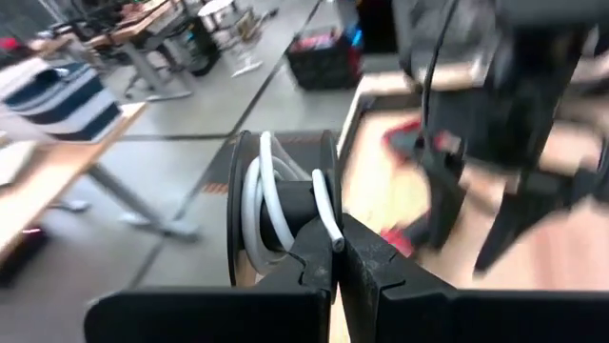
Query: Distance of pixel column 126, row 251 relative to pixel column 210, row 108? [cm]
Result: 158 centimeters
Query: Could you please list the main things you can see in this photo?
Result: Black spool, white cord, black gripper, tables, grey floor
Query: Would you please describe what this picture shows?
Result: A black gripper is at a black spool wound with thick white cord, with a blurry room of tables and dark equipment in the background.
